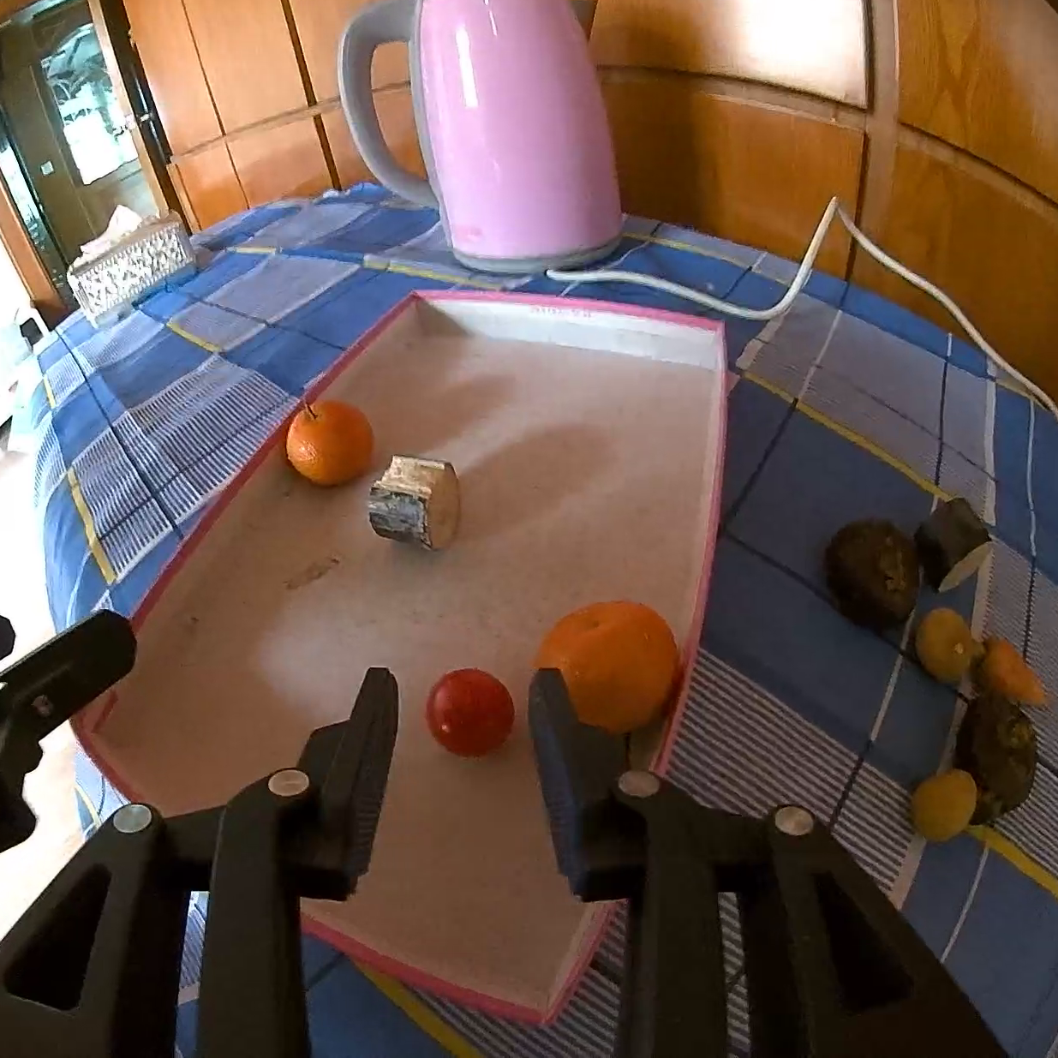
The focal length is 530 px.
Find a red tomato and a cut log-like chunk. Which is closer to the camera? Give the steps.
Red tomato: pixel (472, 712), depth: about 13.8 cm
Cut log-like chunk: pixel (416, 504), depth: about 18.1 cm
Compare the depths: 13.8 < 18.1
Answer: red tomato
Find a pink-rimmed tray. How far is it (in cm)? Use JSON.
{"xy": [702, 543], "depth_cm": 16.2}
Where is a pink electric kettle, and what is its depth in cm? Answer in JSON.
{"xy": [517, 116], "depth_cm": 26.4}
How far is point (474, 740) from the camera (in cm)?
13.9
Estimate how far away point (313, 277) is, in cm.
43.6
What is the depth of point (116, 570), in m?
0.234
